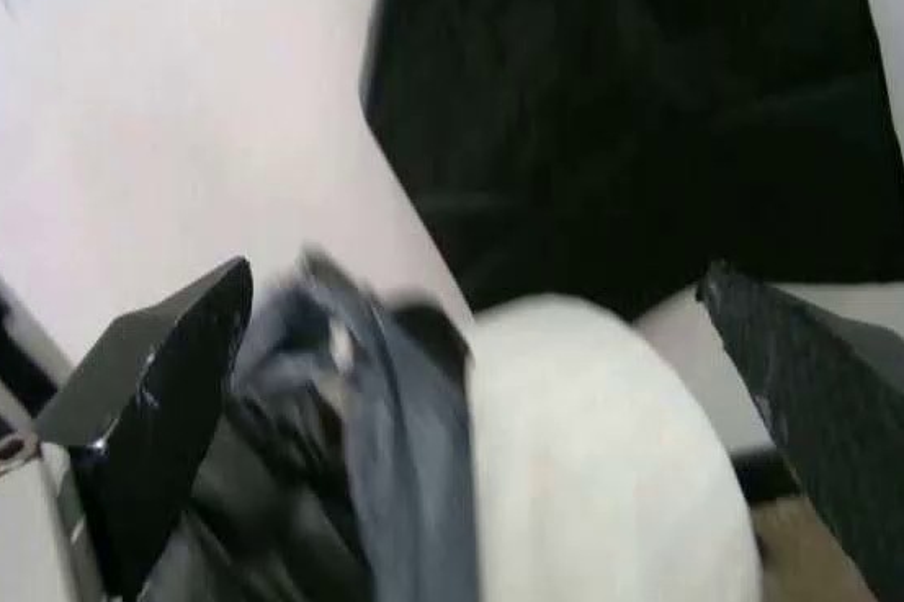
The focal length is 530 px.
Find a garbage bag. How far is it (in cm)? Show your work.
Position in the image: (622, 56)
Edges: (363, 94), (885, 94)
Size in pixels = 885 − 363 = 522 px
Physical size ≈ 31.8 cm
Distance from the camera = focal length × physical size / size in pixels = 530 × 31.8 / 522 = 32.3 cm
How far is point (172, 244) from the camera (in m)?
0.590
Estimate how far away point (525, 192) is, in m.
0.408
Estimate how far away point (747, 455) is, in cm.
49.8
